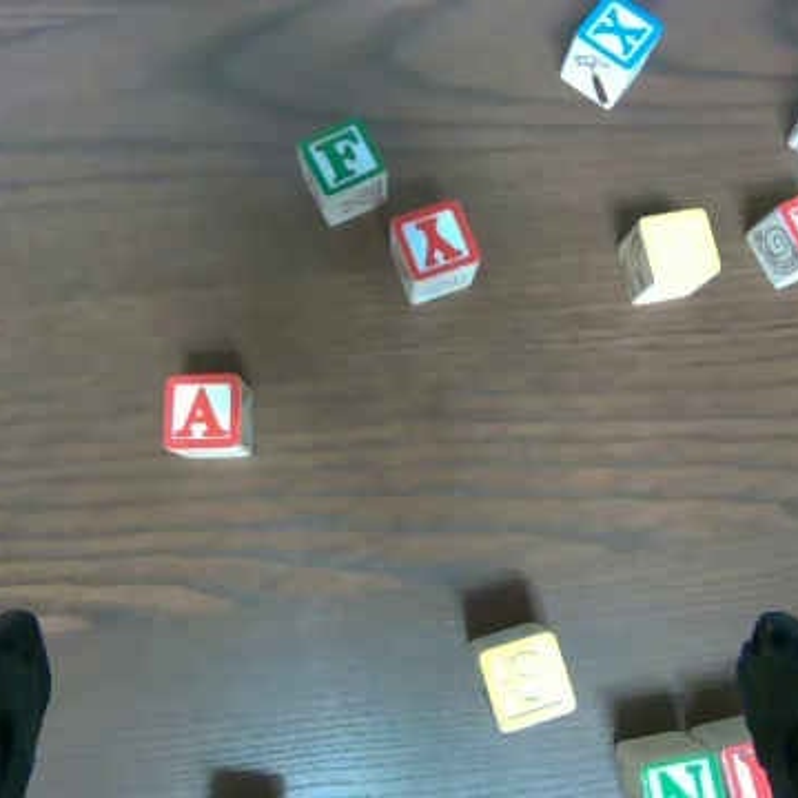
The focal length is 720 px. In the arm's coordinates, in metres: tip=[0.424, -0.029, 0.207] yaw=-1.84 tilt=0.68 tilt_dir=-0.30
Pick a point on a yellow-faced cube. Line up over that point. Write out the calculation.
Yellow-faced cube: at (522, 674)
Where the gripper would land: (370, 592)
Gap right in the picture ≈ 0.057 m
Gap up in the picture ≈ -0.028 m
Picture right, in the arm's axes = (cos(yaw), sin(yaw)) = (cos(-1.84), sin(-1.84)) = (-0.266, -0.964)
Picture up, in the arm's axes = (-sin(yaw), cos(yaw)) = (0.964, -0.266)
Move = gap right × picture right + gap up × picture up = 0.057 × (-0.266, -0.964) + (-0.028) × (0.964, -0.266) = (-0.042, -0.047) m
Target = tip + move = (0.424, -0.029) + (-0.042, -0.047) = (0.382, -0.076) m
Length of the move = √((-0.042)² + (-0.047)²) = 0.063 m
Lined up to begin with (within 0.02 m)? 0.063 ≥ 0.02, so no
